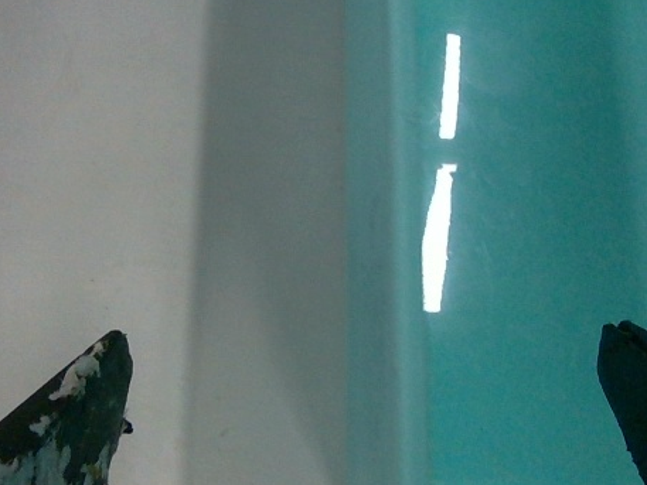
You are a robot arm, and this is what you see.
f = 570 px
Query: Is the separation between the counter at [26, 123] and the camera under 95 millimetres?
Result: No.
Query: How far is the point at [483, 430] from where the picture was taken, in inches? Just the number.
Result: 6.6
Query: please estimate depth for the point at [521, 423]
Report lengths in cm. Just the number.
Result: 17.1
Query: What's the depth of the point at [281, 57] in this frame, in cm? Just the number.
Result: 18.4
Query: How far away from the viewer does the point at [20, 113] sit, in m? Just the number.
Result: 0.171
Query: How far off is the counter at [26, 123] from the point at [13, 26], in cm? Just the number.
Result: 3.4
